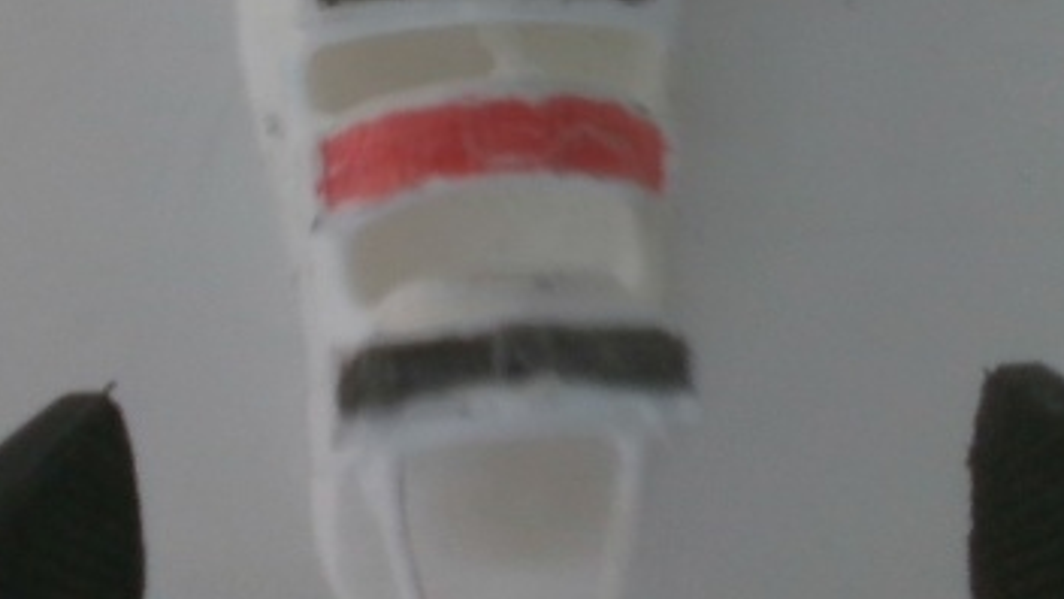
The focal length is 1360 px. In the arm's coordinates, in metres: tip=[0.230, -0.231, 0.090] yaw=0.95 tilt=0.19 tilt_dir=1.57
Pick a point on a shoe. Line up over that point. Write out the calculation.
Shoe: at (485, 192)
Going straight down, the gripper lands at: (513, 329)
Error right in the image ≈ -0.002 m
Error up in the image ≈ 0.015 m
Image right, in the arm's axes = (cos(yaw), sin(yaw)) = (cos(0.95), sin(0.95)) = (0.582, 0.813)
Image up, in the arm's axes = (-sin(yaw), cos(yaw)) = (-0.813, 0.582)
Move = error right × image right + error up × image up = -0.002 × (0.582, 0.813) + 0.015 × (-0.813, 0.582) = (-0.013, 0.007) m
New position = tip + move = (0.230, -0.231) + (-0.013, 0.007) = (0.217, -0.224) m
Length of the move = √((-0.013)² + 0.007²) = 0.015 m
Lined up before the move (within 0.02 m)? 0.015 < 0.02, so yes
